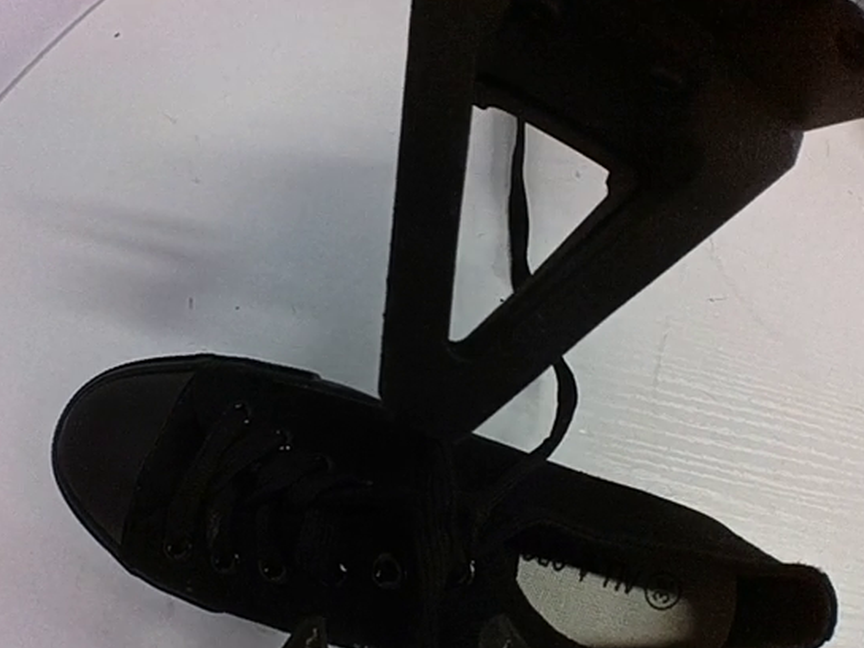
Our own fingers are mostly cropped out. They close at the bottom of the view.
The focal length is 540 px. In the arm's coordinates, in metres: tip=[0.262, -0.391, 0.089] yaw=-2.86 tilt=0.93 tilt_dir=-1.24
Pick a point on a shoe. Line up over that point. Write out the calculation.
Shoe: pixel (256, 488)
Spot straight below the gripper: (419, 631)
Gap right in the image ≈ -0.046 m
Gap up in the image ≈ 0.037 m
Image right, in the arm's axes = (cos(yaw), sin(yaw)) = (cos(-2.86), sin(-2.86)) = (-0.961, -0.278)
Image up, in the arm's axes = (-sin(yaw), cos(yaw)) = (0.278, -0.961)
Move = gap right × image right + gap up × image up = -0.046 × (-0.961, -0.278) + 0.037 × (0.278, -0.961) = (0.054, -0.023) m
Target = tip + move = (0.262, -0.391) + (0.054, -0.023) = (0.316, -0.414) m
Distance to move = √(0.054² + (-0.023)²) = 0.059 m
Already lined up (within 0.02 m)? 0.059 ≥ 0.02, so no
